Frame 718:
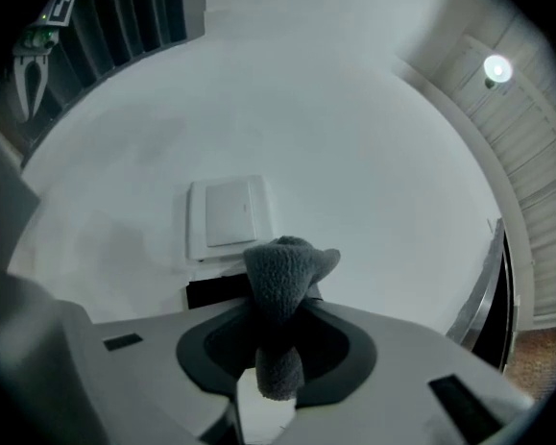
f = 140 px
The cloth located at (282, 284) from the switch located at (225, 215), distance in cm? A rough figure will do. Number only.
8
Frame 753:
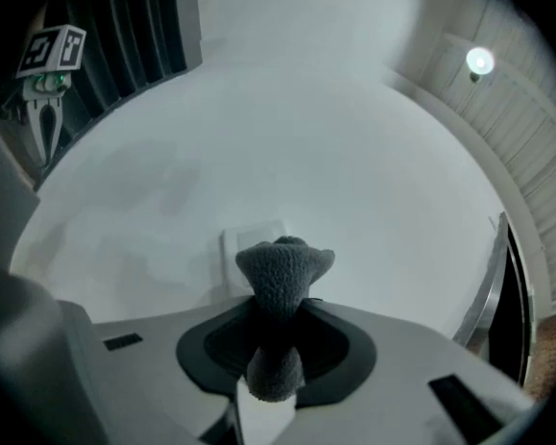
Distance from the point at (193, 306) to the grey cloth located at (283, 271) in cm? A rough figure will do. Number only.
13
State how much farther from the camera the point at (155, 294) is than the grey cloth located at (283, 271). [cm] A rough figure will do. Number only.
5
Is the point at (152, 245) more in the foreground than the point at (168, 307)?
no
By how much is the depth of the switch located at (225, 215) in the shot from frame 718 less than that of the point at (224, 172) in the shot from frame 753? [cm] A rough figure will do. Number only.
10
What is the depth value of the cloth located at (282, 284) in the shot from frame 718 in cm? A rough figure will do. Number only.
8
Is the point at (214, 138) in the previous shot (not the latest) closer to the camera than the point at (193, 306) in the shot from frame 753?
no
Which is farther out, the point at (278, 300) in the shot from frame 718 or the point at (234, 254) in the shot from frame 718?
point at (234, 254) in the shot from frame 718
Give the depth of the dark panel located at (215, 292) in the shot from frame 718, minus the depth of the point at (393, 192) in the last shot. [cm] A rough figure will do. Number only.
-13
